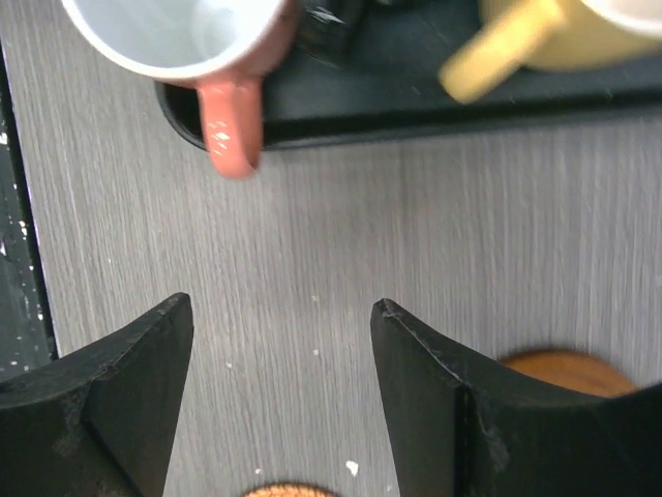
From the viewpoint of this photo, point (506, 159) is 9.9 in away.
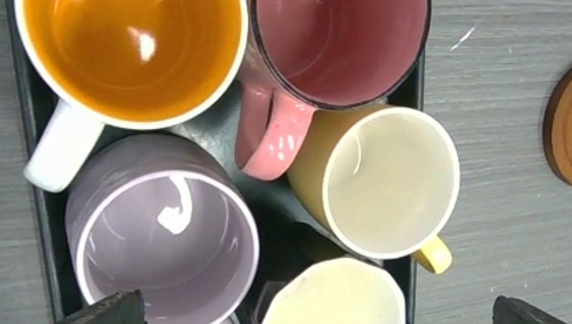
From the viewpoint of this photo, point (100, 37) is 13.6 in away.
